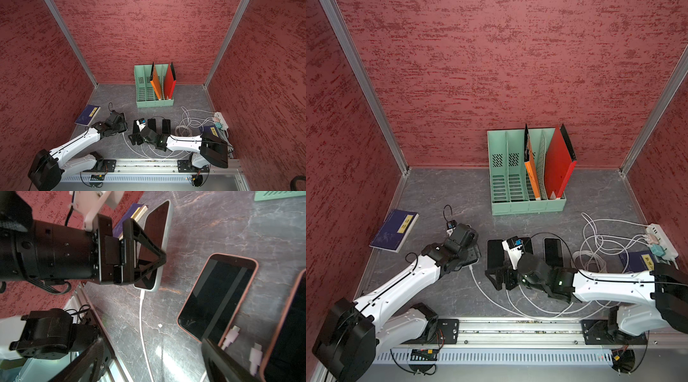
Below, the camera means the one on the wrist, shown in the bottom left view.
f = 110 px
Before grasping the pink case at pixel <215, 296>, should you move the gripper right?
Yes.

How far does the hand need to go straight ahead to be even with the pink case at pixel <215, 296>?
About 92 mm.

